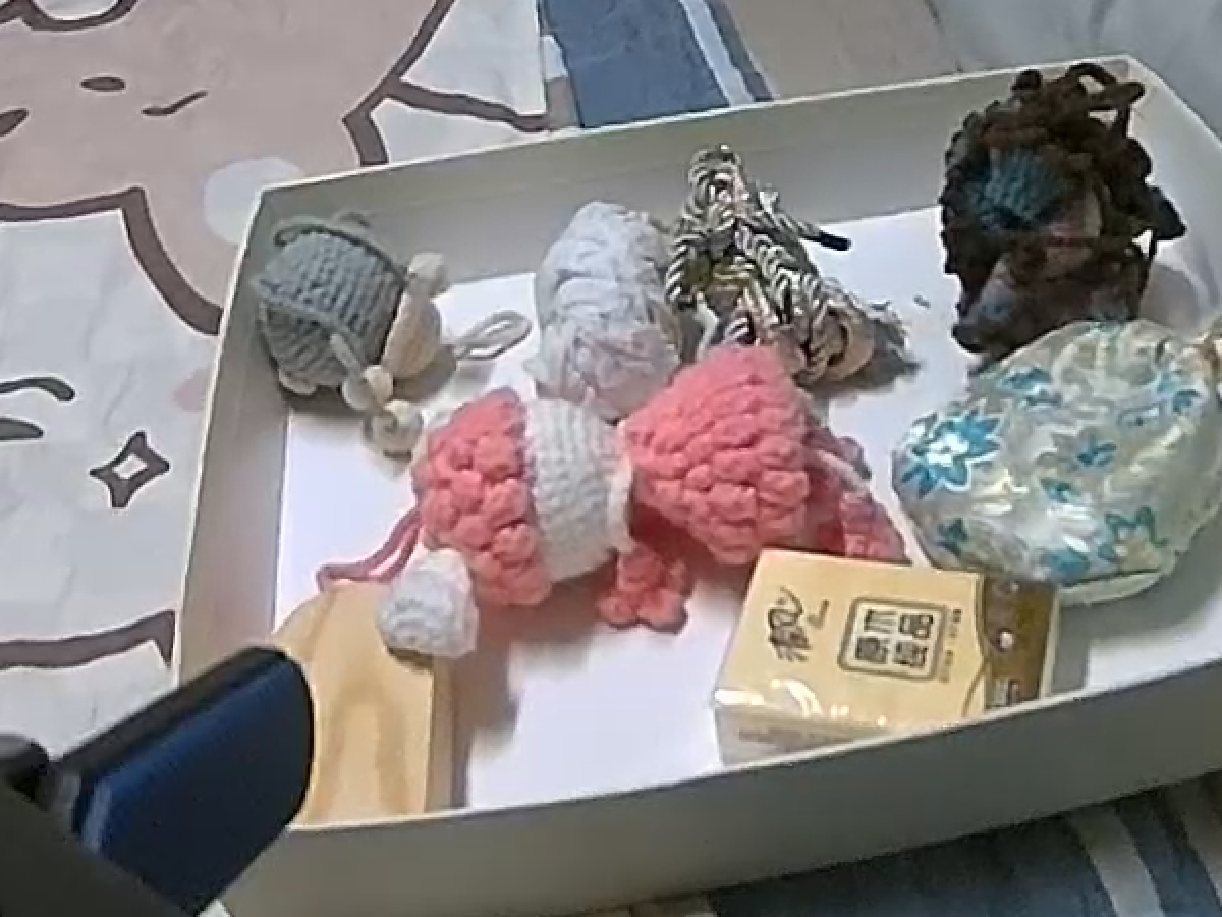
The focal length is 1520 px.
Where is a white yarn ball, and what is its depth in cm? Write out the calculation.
Pixel: (599, 310)
Endpoints: (534, 308), (678, 319)
Span in the image = √((678 - 534)² + (319 - 308)²) = 144 px
Real span ≈ 4.3 cm
Distance = focal length × real span / span in the image = 1520 × 4.3 / 144 = 45.4 cm
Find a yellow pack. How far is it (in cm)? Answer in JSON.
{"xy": [880, 636], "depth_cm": 34.6}
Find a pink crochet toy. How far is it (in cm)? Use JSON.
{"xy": [660, 453], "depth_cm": 38.1}
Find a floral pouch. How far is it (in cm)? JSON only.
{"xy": [1064, 473], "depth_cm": 38.1}
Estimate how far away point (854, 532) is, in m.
0.391
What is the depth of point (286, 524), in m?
0.423
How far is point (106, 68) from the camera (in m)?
0.670
